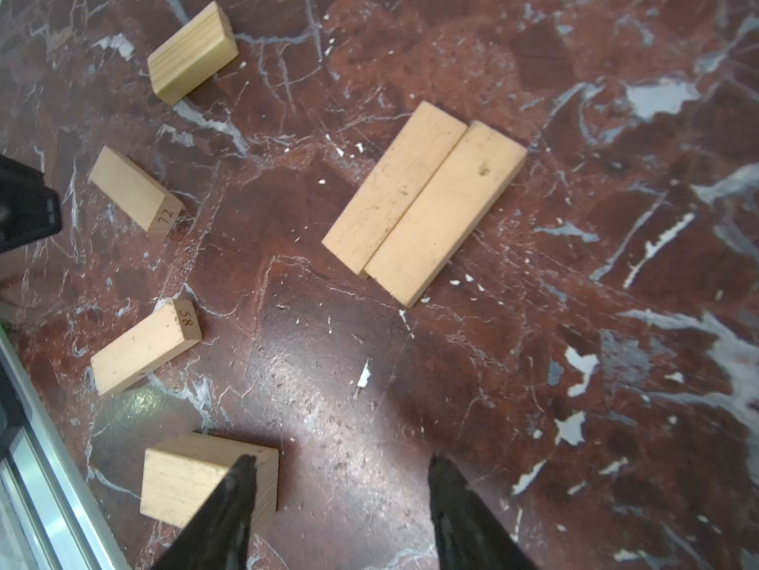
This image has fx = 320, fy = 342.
If the photo is revealed on screen with a downward wipe, which of the grooved pale block at pixel column 199, row 48 or the pale wood block at pixel column 158, row 339 shows up first?
1. the pale wood block
2. the grooved pale block
2

Which thirds line could the pale wood block at pixel column 158, row 339 reach without crossing the centre of the frame: right or left?
1. right
2. left
2

Which image direction, left or right, takes a centred tool toward the pale wood block at pixel column 158, row 339?
1. left
2. right
1

Which of the pale wood block at pixel column 158, row 339 or the grooved pale block at pixel column 199, row 48 leaves more empty space between itself and the bottom of the image?
1. the grooved pale block
2. the pale wood block
1

